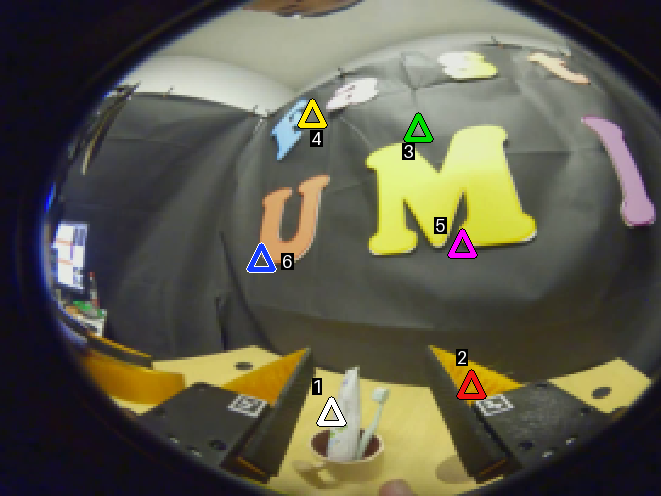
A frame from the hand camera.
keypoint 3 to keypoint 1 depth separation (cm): 17
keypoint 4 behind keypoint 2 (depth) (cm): 71
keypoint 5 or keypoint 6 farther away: keypoint 6
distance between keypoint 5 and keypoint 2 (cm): 34
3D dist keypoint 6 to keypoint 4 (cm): 70
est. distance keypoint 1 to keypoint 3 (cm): 74
